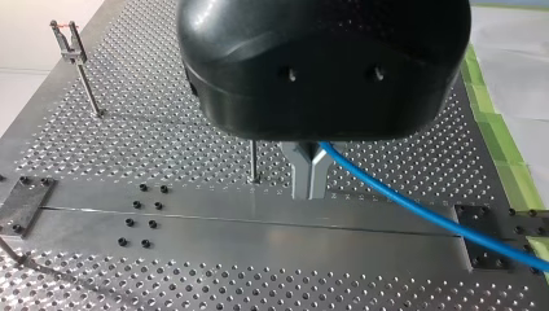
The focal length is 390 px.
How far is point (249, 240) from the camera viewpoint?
520 millimetres

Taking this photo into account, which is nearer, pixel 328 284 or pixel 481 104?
pixel 328 284

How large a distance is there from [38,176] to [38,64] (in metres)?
1.56

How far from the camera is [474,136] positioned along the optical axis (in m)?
0.67

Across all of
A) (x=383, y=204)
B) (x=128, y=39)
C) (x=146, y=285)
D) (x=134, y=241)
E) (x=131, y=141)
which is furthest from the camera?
(x=128, y=39)

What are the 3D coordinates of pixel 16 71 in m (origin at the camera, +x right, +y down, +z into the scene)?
(-1.252, -0.441, 1.887)

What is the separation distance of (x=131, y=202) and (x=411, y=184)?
409 millimetres

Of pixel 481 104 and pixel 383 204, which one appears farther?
pixel 481 104

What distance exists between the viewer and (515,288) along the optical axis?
0.49 m

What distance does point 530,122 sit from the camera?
27.48 inches

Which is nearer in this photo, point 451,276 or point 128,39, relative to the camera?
point 451,276

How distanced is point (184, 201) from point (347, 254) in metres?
0.24

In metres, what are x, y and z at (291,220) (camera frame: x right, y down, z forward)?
(0.020, 0.079, 0.544)

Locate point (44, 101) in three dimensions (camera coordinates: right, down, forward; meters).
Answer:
(-0.411, -0.110, 0.697)

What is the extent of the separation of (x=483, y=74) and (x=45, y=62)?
185.3 centimetres

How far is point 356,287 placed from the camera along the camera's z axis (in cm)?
48.1

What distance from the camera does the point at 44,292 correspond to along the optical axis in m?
0.47

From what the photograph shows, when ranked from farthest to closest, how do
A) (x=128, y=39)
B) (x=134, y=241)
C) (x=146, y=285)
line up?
(x=128, y=39), (x=134, y=241), (x=146, y=285)

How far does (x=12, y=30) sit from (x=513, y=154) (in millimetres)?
1969

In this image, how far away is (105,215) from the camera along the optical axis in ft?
1.77

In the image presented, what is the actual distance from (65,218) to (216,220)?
0.20 m

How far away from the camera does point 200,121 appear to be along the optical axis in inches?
26.65

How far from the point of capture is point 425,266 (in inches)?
19.78
